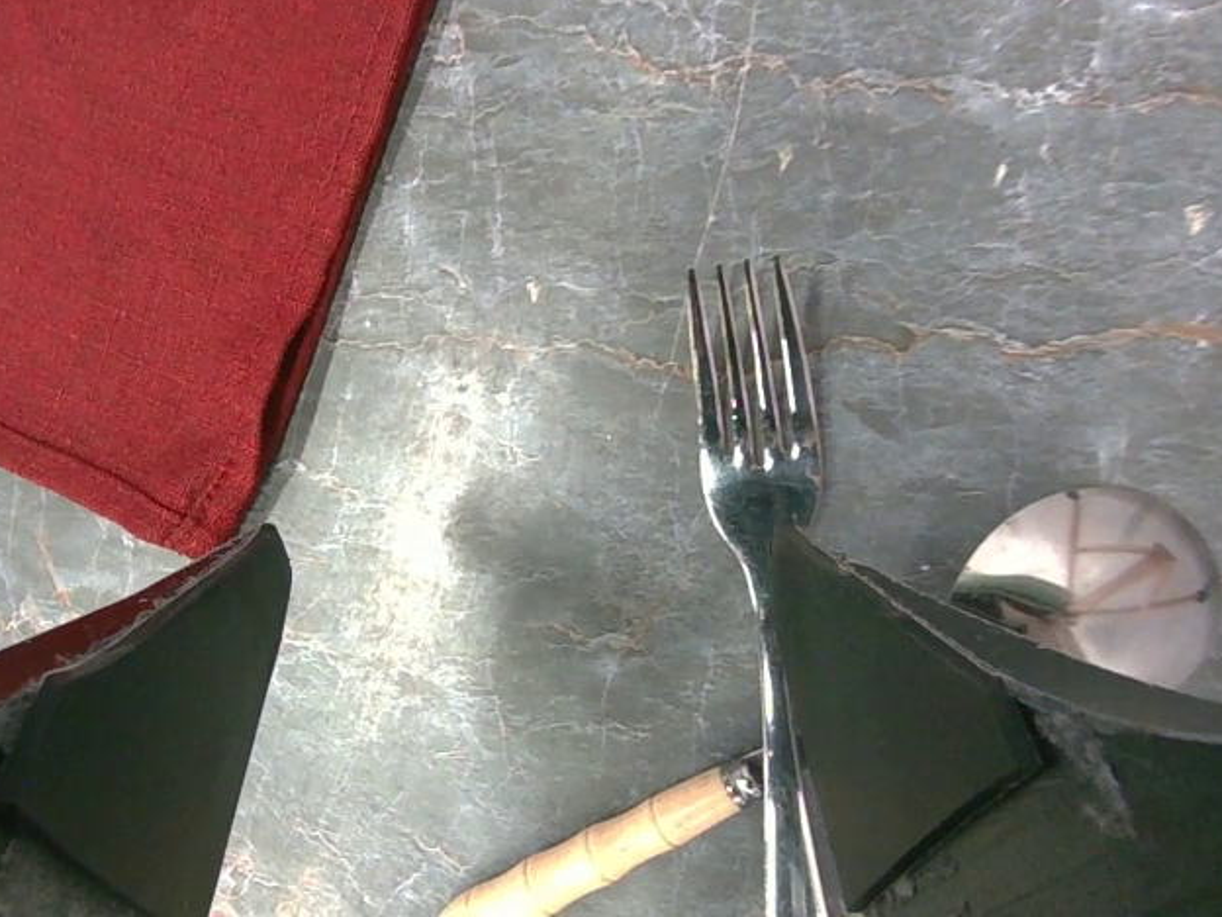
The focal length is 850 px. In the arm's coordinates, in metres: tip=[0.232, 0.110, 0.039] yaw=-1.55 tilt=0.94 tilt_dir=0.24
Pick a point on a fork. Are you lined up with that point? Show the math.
Fork: at (760, 426)
Going straight down, the gripper lands at: (570, 530)
Offset right in the image ≈ 0.039 m
Offset up in the image ≈ 0.022 m
Image right, in the arm's axes = (cos(yaw), sin(yaw)) = (cos(-1.55), sin(-1.55)) = (0.021, -1.000)
Image up, in the arm's axes = (-sin(yaw), cos(yaw)) = (1.000, 0.021)
Move = offset right * image right + offset up * image up = 0.039 * (0.021, -1.000) + 0.022 * (1.000, 0.021) = (0.023, -0.039) m
New position = tip + move = (0.232, 0.110) + (0.023, -0.039) = (0.255, 0.071) m
Length of the move = sqrt(0.023^2 + (-0.039)^2) = 0.045 m
Lined up (within 0.02 m)? 0.045 >= 0.02, so no
